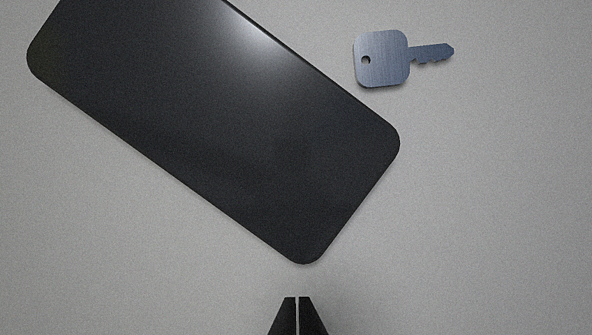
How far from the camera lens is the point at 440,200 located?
0.126m

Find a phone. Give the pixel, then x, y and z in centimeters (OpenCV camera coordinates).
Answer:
[221, 112], at (-3.0, -2.3, 11.4)

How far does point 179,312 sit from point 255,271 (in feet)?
0.129

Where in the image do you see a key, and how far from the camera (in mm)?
(391, 58), 119 mm

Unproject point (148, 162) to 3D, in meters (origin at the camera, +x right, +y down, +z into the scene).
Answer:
(-0.065, -0.002, 0.123)

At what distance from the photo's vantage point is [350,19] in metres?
0.121

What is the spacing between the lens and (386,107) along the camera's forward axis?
0.123 metres

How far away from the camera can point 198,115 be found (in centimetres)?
11.4

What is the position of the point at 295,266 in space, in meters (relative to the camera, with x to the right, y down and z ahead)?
(0.000, 0.045, 0.126)

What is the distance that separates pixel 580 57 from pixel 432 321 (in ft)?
0.439

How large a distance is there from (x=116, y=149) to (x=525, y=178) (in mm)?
181

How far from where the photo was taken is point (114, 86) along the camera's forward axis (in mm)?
113

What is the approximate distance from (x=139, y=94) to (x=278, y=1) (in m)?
0.070

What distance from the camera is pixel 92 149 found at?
123 millimetres

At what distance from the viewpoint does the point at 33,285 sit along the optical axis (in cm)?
12.5

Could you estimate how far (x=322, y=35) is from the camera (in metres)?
0.121
